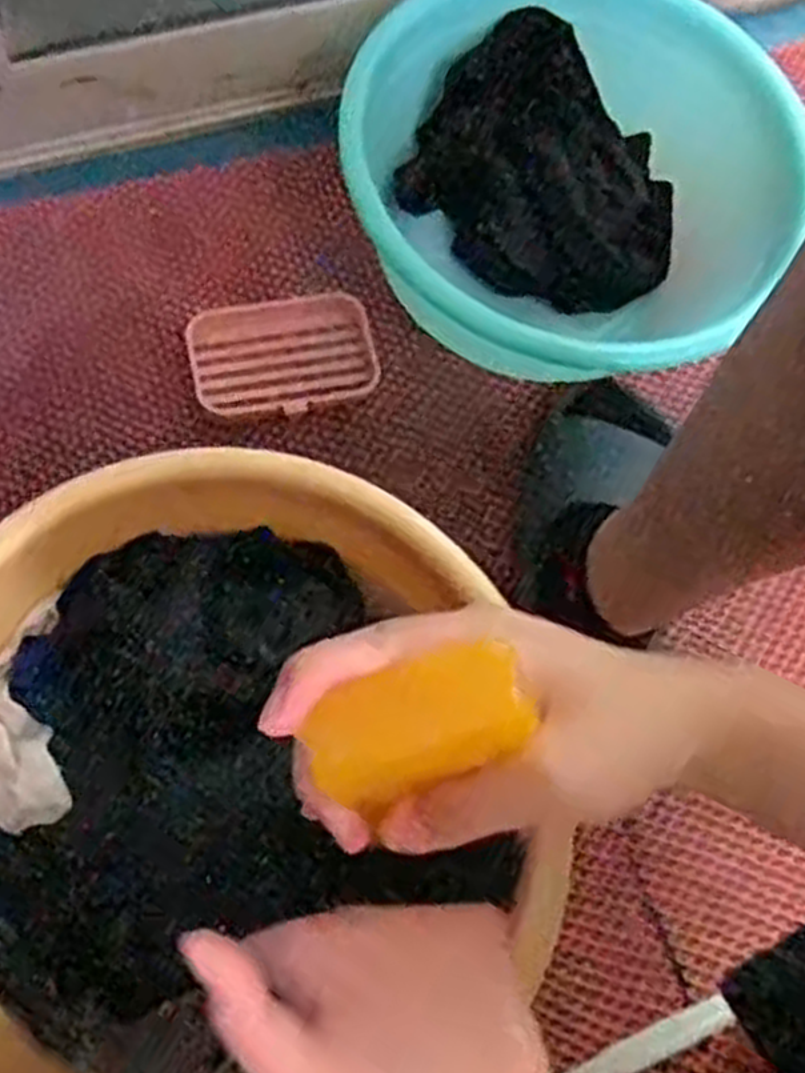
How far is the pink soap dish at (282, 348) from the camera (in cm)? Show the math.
Opposite edges: (190, 371), (375, 345)
True size: about 13.9 cm
Size in pixels = sqrt((375 - 190)^2 + (371 - 345)^2) = 187 px
Focal length: about 1060 px
Distance = focal length * true size / size in pixels = 1060 * 13.9 / 187 = 78.8 cm
